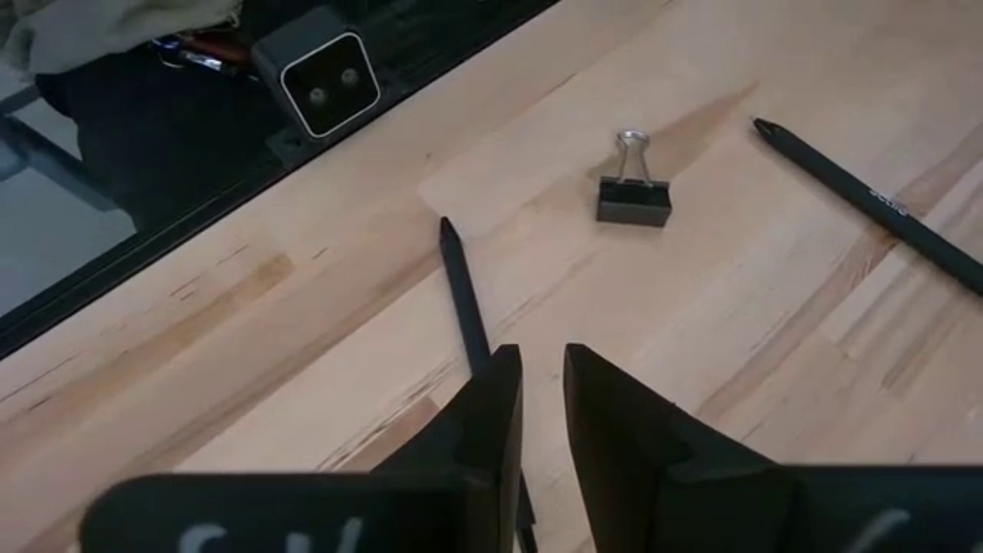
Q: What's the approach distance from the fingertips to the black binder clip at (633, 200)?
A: 13.2 cm.
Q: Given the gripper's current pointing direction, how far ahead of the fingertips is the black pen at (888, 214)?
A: 12.8 cm.
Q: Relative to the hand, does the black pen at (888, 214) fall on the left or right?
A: Right.
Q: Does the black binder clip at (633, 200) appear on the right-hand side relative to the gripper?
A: Yes.
